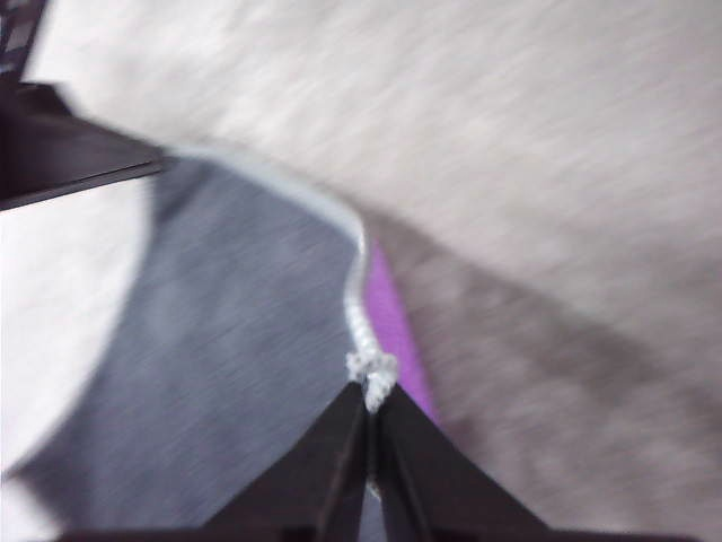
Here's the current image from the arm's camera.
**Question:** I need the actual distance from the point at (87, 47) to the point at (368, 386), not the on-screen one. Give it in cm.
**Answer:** 51.3 cm.

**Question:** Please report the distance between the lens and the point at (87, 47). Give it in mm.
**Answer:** 483 mm.

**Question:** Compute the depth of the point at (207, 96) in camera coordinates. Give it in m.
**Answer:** 0.289 m.

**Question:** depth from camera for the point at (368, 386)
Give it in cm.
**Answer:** 11.3 cm.

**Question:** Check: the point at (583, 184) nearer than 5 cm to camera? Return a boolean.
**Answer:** False

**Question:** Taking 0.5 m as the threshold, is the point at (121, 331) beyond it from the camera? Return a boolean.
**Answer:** False

